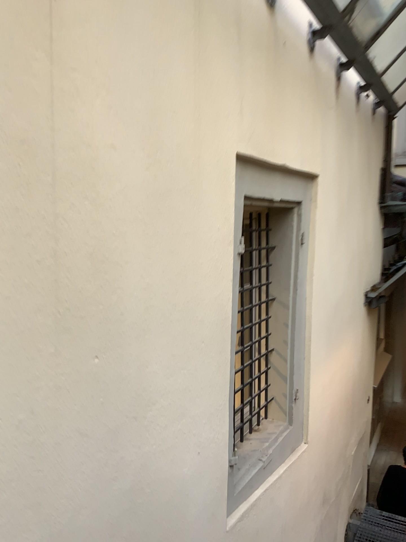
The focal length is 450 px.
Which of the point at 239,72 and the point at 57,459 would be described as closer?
the point at 57,459

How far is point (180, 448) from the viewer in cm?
158

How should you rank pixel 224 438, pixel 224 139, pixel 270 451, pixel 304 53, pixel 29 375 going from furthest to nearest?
pixel 270 451, pixel 304 53, pixel 224 438, pixel 224 139, pixel 29 375

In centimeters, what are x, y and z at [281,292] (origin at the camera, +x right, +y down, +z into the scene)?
(48, 14, 280)

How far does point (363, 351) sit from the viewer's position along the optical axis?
4.36 m

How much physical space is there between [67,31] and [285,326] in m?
2.20

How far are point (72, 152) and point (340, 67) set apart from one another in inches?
94.9

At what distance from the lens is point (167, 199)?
1.39 metres

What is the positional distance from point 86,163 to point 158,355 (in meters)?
0.64

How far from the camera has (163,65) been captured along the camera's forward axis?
1315 millimetres

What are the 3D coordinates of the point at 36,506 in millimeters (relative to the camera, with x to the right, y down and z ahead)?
(-381, 537, 1024)

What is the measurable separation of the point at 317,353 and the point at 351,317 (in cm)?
93

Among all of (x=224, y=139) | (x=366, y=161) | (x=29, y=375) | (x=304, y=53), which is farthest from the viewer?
(x=366, y=161)

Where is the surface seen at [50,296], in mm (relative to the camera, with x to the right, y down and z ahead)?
(-344, 61, 1013)

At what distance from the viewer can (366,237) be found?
423cm

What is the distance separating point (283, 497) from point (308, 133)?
211 cm

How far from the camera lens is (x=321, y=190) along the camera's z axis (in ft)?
9.37

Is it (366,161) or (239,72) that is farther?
(366,161)

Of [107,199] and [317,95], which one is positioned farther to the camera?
[317,95]

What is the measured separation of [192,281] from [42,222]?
679 millimetres

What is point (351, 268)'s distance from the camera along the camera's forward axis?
3.70 meters

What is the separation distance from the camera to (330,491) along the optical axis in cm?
369

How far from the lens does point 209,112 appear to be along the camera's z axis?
1576 millimetres
